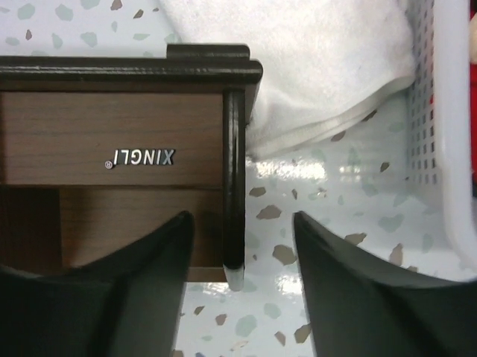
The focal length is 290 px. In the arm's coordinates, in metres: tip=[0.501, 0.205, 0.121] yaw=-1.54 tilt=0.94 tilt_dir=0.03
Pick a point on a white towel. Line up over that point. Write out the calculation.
White towel: at (333, 56)
Where the gripper would land: (241, 218)
Gap right in the picture ~ 0.068 m
Gap up in the picture ~ 0.117 m
Picture right, in the arm's axes = (cos(yaw), sin(yaw)) = (cos(-1.54), sin(-1.54)) = (0.031, -1.000)
Picture up, in the arm's axes = (-sin(yaw), cos(yaw)) = (1.000, 0.031)
Move = gap right * picture right + gap up * picture up = 0.068 * (0.031, -1.000) + 0.117 * (1.000, 0.031) = (0.119, -0.064) m
Target = tip + move = (0.501, 0.205) + (0.119, -0.064) = (0.620, 0.141) m
Distance to move = sqrt(0.119**2 + (-0.064)**2) = 0.135 m
Lined up already (within 0.02 m)? 0.135 >= 0.02, so no
